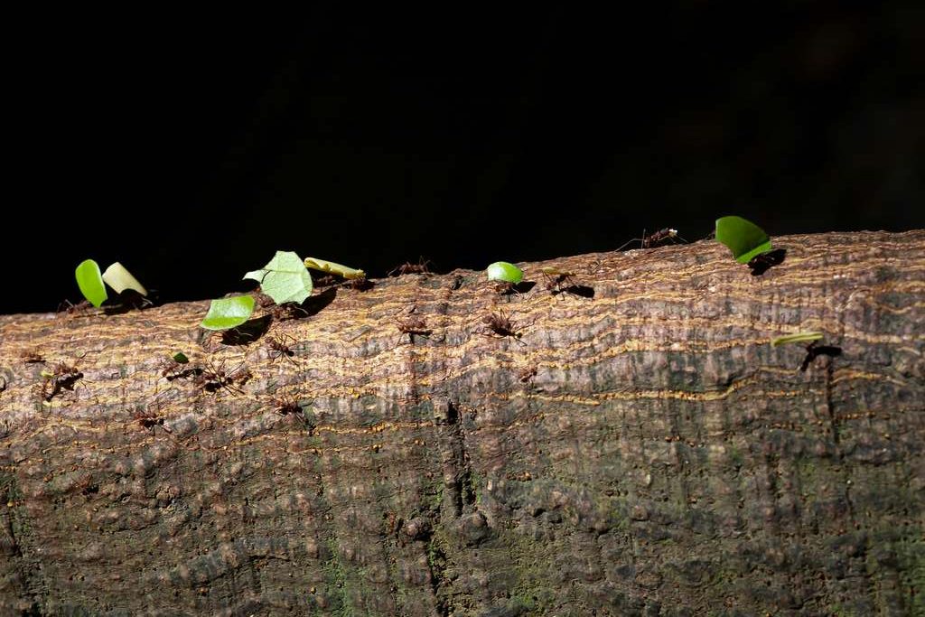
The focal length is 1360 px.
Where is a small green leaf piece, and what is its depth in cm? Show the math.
Position in the image: (284, 278)
Edges: (247, 272), (312, 286)
Span in pixels = √((312 - 247)² + (286 - 272)²) = 66 px
True span ≈ 1.4 cm
Distance from the camera = focal length × true span / span in pixels = 1360 × 1.4 / 66 = 28.8 cm
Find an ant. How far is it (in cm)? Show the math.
Position in the image: (653, 238)
Edges: (617, 248), (677, 233)
Span in pixels = √((677 - 617)² + (248 - 233)²) = 62 px
True span ≈ 1.4 cm
Distance from the camera = focal length × true span / span in pixels = 1360 × 1.4 / 62 = 30.7 cm
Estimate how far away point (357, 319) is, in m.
0.292
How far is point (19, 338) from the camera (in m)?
0.316
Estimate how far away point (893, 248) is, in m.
0.265
